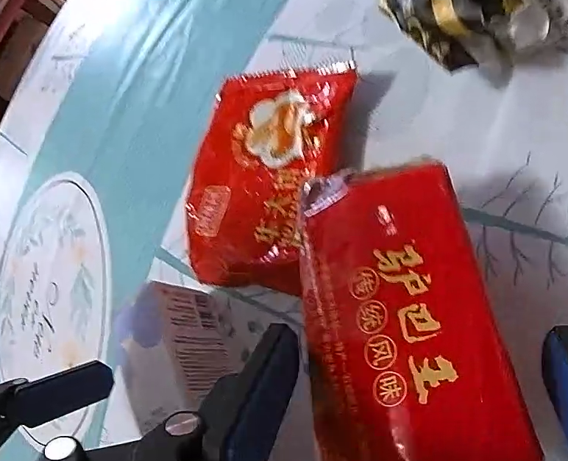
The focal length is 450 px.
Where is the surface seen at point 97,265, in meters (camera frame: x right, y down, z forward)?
(-0.118, 0.021, 0.265)

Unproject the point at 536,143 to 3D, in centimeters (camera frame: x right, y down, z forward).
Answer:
(8.9, -3.2, 14.2)

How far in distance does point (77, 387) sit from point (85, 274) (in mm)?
100

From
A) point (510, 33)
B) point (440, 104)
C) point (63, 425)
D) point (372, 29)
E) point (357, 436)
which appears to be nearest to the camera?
point (357, 436)

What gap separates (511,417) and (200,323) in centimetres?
13.5

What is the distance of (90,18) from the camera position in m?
0.40

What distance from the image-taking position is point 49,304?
0.958 ft

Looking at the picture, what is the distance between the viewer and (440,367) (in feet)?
0.31

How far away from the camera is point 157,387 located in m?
0.16

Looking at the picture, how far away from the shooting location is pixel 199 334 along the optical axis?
186 millimetres

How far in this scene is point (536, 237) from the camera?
5.29 inches

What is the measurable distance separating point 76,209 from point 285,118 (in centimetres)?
18.1

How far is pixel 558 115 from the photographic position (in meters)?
0.14

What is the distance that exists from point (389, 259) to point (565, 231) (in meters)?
0.07

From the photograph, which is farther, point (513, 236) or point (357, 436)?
point (513, 236)

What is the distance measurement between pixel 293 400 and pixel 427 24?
148mm

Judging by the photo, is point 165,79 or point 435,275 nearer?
point 435,275

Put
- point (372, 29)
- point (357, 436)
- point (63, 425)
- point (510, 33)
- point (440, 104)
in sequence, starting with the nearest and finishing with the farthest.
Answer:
point (357, 436) → point (510, 33) → point (440, 104) → point (372, 29) → point (63, 425)

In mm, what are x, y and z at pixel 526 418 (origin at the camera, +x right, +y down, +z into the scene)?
(52, 44, 85)

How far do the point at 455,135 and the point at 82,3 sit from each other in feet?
1.55

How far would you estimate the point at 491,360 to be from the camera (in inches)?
3.62

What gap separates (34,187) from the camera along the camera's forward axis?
354 millimetres
